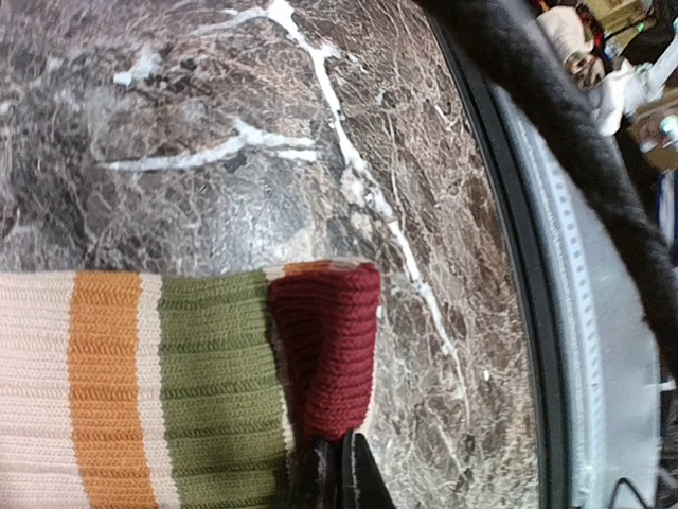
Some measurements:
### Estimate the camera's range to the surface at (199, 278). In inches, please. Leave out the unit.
3.5

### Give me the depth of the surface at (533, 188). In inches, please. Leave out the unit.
8.6

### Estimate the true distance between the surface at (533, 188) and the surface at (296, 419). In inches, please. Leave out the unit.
8.4

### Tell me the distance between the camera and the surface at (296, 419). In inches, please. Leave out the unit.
3.7

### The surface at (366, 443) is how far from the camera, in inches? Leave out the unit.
3.3

